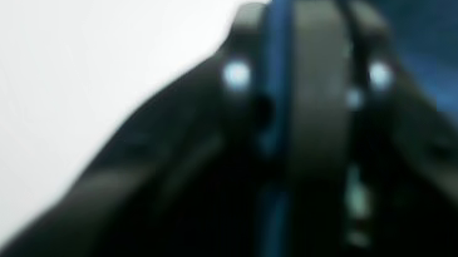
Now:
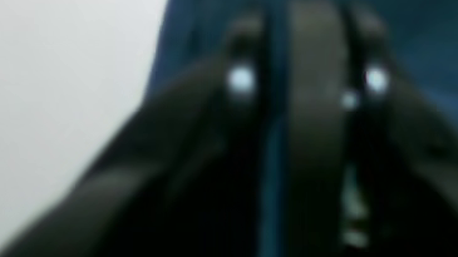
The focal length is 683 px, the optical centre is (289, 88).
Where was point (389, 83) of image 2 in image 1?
on the gripper
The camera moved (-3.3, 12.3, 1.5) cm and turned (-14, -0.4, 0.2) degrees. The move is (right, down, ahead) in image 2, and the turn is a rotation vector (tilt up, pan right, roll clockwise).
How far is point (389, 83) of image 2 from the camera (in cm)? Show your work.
In image 1: it moves with the camera, so can't triangulate
Depth ≈ 10.2 cm
